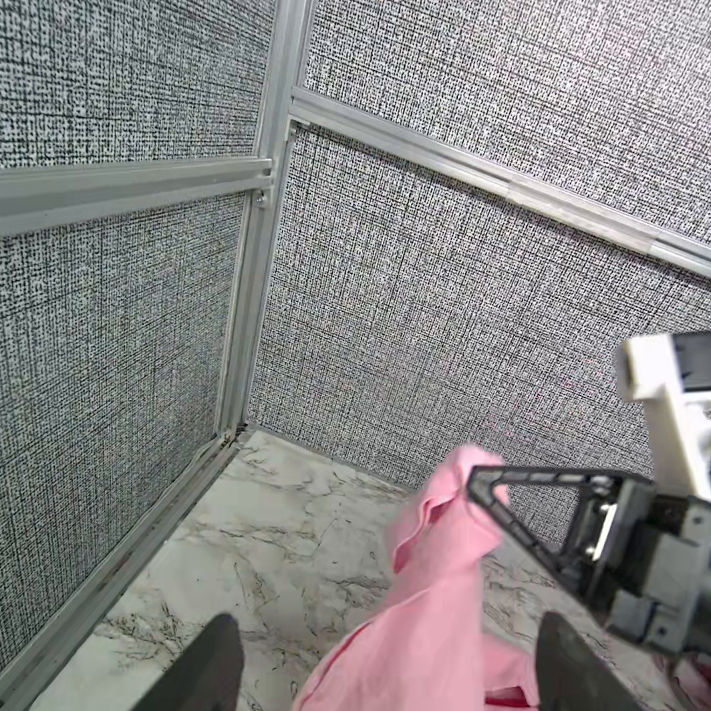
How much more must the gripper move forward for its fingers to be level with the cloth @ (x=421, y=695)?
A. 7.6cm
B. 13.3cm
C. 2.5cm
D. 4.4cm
A. 7.6cm
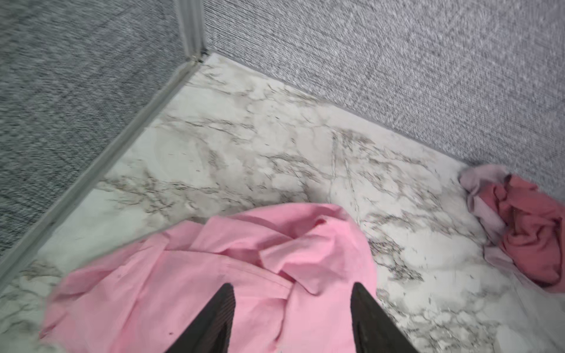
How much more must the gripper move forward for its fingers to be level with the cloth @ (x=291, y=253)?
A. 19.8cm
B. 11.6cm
B. 11.6cm
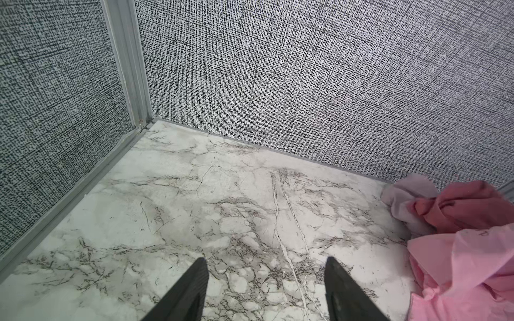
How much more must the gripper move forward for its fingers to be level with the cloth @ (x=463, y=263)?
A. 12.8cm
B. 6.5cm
A. 12.8cm
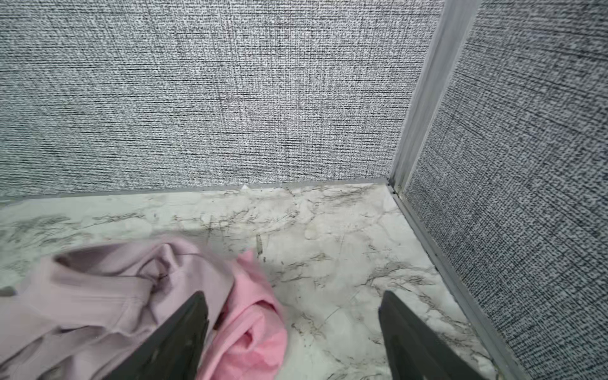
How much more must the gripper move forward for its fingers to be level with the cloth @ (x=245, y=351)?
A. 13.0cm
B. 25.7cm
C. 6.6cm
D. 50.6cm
C. 6.6cm
